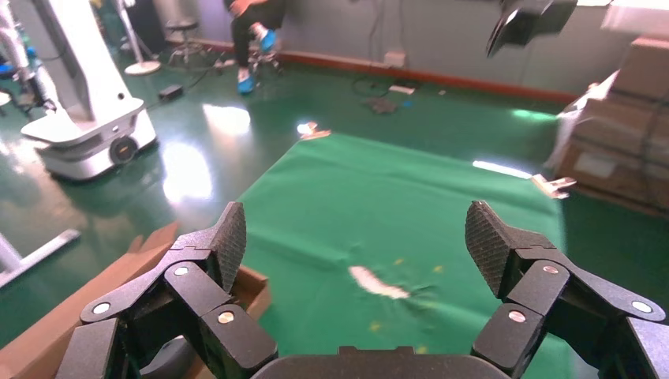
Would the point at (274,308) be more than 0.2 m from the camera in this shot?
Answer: Yep.
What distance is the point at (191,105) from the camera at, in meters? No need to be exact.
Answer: About 2.9 m.
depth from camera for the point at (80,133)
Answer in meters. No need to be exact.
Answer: About 1.9 m.
